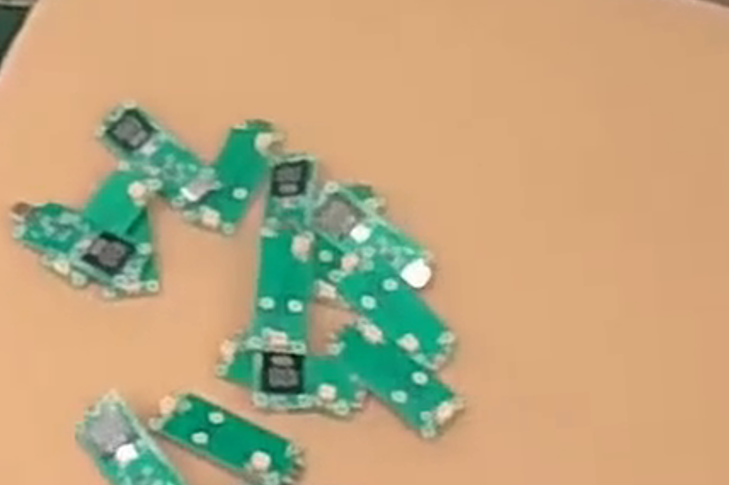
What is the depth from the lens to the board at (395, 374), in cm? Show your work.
Edge pixels: (333, 344), (456, 417)
Real span parallel to the image plane ≈ 4.9 cm
Apparent span = √((456 - 333)² + (417 - 344)²) = 143 px
Focal length ≈ 1360 px
Depth = focal length × real span / apparent span = 1360 × 4.9 / 143 = 46.6 cm
